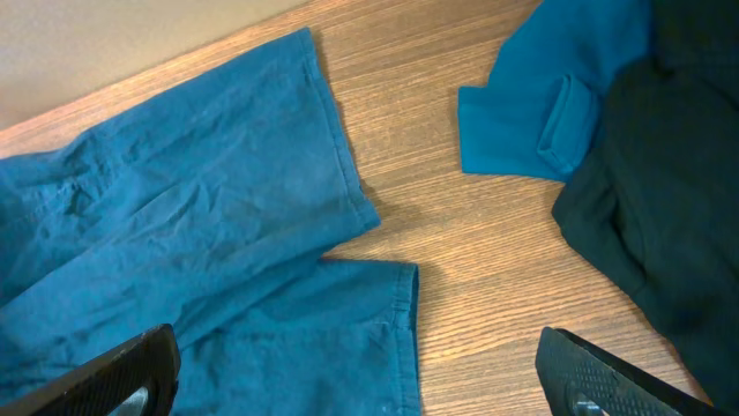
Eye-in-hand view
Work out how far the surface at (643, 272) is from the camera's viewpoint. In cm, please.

25.1 centimetres

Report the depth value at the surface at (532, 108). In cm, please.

30.5 centimetres

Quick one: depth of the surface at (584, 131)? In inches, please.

11.1 inches

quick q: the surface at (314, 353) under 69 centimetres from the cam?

Yes

